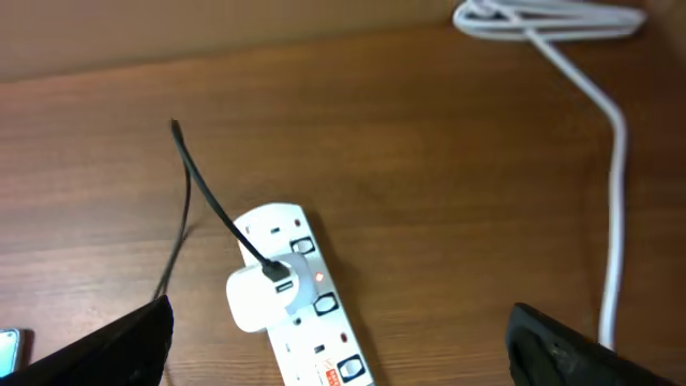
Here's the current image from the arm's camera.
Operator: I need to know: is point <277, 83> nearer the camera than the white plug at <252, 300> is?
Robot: No
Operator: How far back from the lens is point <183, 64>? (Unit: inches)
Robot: I'd say 16.8 in.
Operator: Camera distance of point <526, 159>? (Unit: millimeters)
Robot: Close to 353 mm.
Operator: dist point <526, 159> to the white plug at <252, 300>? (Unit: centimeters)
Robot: It comes to 29.6 cm.
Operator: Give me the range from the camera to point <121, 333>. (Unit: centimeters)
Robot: The camera is 7.4 cm from point <121, 333>.
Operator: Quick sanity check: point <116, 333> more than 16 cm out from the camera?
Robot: No
